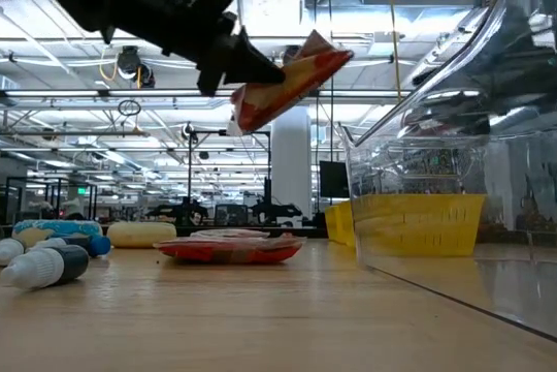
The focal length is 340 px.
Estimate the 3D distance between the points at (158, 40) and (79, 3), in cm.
8.7
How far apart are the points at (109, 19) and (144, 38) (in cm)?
4.0
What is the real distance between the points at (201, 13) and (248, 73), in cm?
8.4
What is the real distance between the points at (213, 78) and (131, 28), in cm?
12.0
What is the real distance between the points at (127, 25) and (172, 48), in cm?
5.1
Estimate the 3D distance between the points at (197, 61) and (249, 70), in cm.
6.2
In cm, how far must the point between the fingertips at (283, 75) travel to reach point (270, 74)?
1.9
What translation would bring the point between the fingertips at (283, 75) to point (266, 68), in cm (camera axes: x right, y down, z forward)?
-2.1, -0.3, -1.8
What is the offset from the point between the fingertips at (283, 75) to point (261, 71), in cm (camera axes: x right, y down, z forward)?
-2.8, 0.0, -1.6
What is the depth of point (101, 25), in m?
0.351
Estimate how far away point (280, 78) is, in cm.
42.4
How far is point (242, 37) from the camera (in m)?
0.368
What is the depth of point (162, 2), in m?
0.358
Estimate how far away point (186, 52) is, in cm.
38.4
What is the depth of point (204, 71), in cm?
32.9
